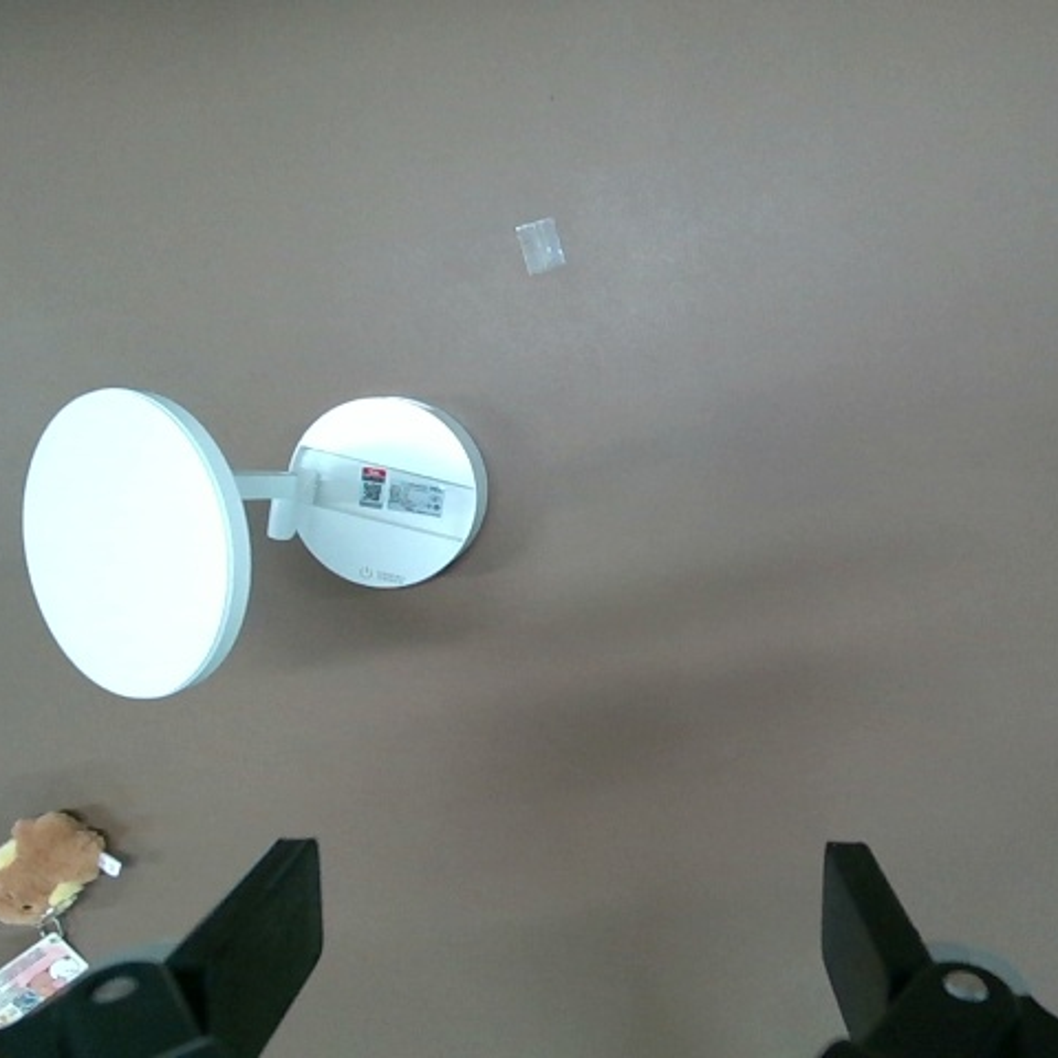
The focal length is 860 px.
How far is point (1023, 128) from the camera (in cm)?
51.2
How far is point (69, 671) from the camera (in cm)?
58.1
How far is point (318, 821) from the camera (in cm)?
59.4
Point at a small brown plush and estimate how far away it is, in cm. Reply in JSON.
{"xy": [40, 862], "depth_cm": 57.2}
